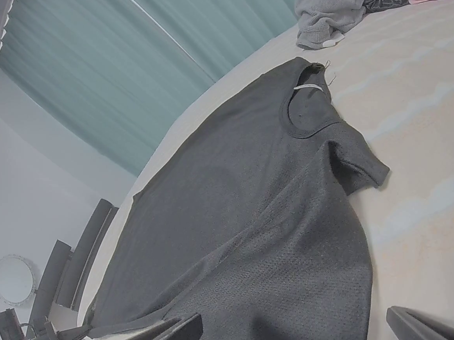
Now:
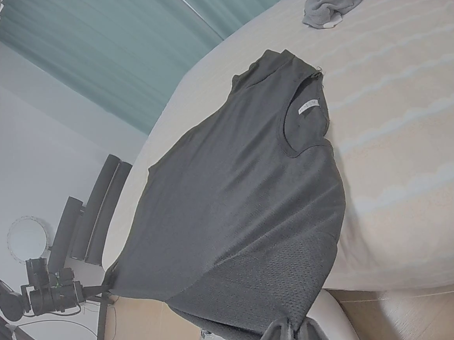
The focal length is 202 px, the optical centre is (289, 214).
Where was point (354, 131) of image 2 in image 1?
[419, 181]
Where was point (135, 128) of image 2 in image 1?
[126, 171]
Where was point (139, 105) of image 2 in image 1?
[132, 148]
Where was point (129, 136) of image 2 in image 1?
[120, 179]
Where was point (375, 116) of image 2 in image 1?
[452, 150]
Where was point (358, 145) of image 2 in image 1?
[439, 213]
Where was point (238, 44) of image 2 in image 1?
[226, 81]
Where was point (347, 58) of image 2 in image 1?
[365, 69]
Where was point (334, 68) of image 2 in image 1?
[348, 83]
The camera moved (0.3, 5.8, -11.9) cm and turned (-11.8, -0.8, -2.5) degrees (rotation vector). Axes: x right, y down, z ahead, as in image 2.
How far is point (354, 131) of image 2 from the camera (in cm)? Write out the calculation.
Match in image 1: (419, 181)
Lens distortion: too large to triangulate
Depth by eye ≈ 21.5 cm
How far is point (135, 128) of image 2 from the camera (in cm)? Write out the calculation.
Match in image 1: (126, 171)
Lens distortion: too large to triangulate
Depth by eye ≈ 210.0 cm
